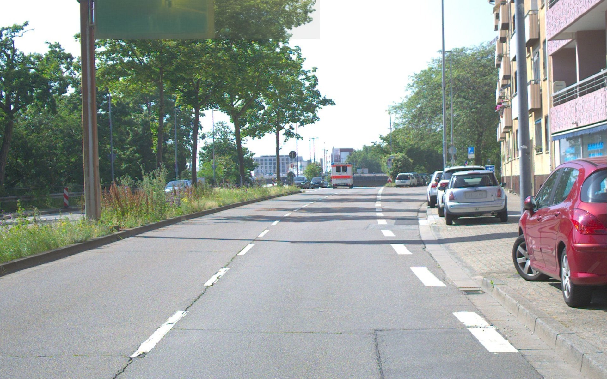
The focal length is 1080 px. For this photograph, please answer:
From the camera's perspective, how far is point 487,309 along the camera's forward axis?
12.2 meters

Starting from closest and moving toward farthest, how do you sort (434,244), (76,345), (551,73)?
1. (76,345)
2. (434,244)
3. (551,73)

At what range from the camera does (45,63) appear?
60.5m

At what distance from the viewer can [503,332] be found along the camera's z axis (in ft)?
34.6

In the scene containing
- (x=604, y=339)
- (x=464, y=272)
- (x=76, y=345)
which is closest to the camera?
(x=604, y=339)

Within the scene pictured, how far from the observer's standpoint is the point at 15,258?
18.1 metres

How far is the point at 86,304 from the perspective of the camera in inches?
508

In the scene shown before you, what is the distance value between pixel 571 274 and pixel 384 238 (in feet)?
49.1

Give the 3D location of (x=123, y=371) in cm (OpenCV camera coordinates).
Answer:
(-140, 145, 850)

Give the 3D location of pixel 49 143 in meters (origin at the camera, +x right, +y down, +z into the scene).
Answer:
(-15.61, -2.61, 67.09)

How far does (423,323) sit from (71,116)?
209 ft

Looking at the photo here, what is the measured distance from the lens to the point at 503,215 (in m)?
28.7

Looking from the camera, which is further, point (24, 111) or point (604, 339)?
point (24, 111)

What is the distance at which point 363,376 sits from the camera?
27.2ft

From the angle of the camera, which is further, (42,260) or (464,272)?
(42,260)

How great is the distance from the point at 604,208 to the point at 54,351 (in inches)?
209

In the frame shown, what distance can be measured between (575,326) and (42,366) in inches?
188

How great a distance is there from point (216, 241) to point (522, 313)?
14213 mm

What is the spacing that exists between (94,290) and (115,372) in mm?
6208

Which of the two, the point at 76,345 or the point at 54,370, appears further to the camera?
the point at 76,345

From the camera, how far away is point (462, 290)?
14439 millimetres

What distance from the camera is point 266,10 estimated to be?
2712cm

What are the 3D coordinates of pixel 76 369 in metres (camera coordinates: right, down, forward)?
(-1.81, 1.46, 8.69)
